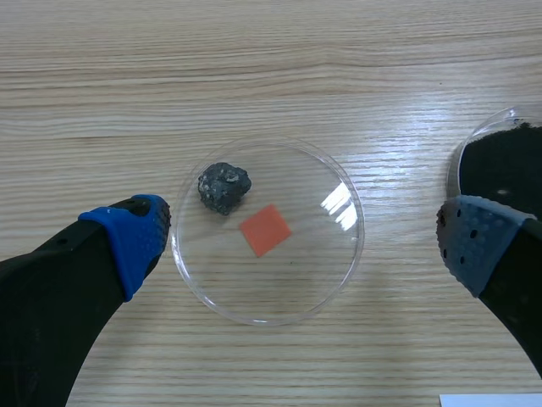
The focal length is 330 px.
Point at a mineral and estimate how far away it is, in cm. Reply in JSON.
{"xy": [224, 187], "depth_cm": 15.4}
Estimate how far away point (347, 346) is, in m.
0.153
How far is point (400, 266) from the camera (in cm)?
16.2
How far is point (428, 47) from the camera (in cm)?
19.5
